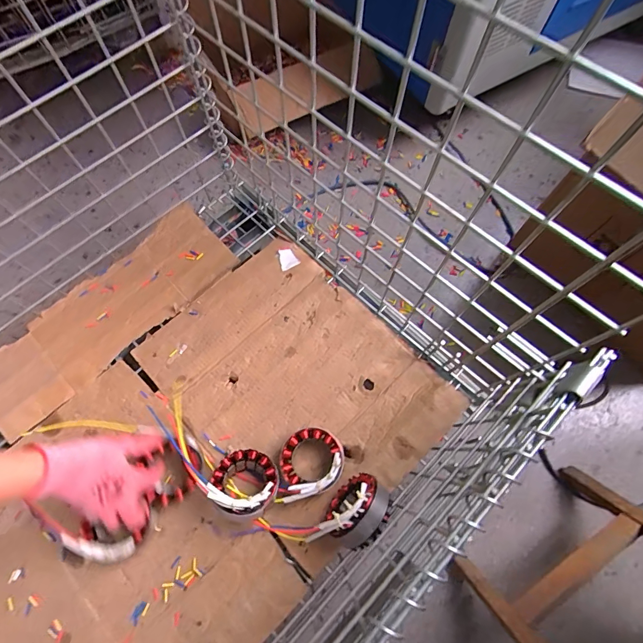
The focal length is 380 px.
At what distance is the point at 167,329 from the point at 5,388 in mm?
250

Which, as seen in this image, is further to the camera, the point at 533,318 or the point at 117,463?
the point at 117,463

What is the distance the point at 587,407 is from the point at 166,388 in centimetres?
74.5

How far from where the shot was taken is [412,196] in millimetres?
366

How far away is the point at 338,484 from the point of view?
1.756ft

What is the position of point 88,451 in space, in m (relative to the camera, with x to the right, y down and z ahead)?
(-0.253, 0.141, 0.411)

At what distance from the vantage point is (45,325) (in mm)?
615

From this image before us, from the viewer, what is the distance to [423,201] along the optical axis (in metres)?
0.360

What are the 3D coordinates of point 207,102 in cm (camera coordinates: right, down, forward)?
(-16.7, -32.2, 55.6)

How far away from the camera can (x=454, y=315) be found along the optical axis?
0.469 meters

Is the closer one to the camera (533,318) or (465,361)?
(533,318)

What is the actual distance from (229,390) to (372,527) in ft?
0.928

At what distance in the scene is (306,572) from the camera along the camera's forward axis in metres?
0.493

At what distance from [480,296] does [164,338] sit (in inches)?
18.84

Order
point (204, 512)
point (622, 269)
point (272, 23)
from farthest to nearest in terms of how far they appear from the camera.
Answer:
1. point (204, 512)
2. point (272, 23)
3. point (622, 269)

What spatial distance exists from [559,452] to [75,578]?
78.5cm

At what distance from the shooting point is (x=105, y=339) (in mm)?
615

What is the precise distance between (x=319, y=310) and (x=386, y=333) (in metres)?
0.117

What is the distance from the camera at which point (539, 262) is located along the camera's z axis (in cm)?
31.7

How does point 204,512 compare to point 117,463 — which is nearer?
point 117,463

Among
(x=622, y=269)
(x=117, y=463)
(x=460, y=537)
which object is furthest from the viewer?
(x=117, y=463)

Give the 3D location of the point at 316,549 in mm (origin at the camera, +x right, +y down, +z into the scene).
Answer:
(-6, 304, 502)

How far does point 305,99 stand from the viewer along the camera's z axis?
0.380 meters
